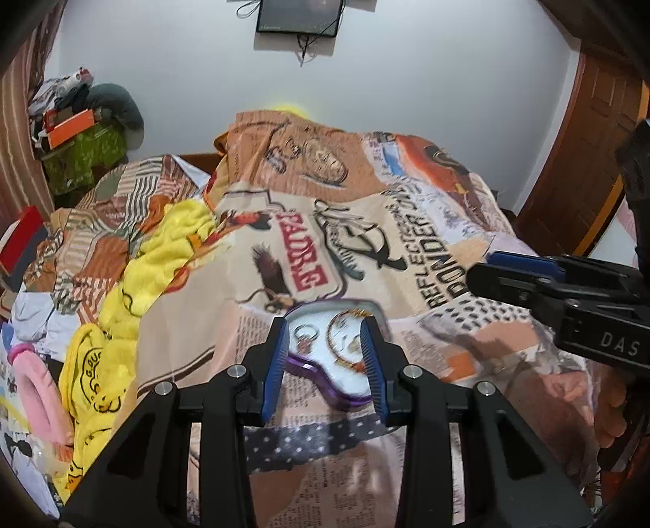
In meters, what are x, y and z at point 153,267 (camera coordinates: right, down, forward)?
(-0.256, 0.008, 0.308)

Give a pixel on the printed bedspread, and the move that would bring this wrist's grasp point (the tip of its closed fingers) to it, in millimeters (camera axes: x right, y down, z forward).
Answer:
(406, 252), offset (110, -48, 195)

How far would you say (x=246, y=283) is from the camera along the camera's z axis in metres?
0.238

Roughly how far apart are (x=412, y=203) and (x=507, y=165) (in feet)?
6.074

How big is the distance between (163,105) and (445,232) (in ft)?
5.140

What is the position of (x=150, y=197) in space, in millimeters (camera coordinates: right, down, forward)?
(-580, -215, 658)

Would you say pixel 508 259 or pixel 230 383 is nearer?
pixel 230 383

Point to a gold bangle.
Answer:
[341,325]

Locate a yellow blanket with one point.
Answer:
[163, 252]

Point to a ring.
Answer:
(305, 336)

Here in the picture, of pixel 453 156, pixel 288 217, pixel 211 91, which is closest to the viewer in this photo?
pixel 288 217

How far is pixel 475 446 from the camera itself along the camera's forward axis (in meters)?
0.047

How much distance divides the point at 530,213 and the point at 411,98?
1.480m

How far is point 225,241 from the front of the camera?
10.71 inches

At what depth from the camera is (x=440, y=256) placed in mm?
329

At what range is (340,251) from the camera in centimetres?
30.7

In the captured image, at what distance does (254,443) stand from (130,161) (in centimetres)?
183.3

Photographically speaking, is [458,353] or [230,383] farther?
[458,353]

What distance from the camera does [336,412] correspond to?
0.176 meters

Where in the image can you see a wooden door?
(589,163)

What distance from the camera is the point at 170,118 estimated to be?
42.50 inches

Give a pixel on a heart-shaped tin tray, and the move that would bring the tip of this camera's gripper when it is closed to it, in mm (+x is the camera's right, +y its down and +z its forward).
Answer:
(306, 366), offset (-15, 46, 50)

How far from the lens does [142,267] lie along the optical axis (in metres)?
0.302
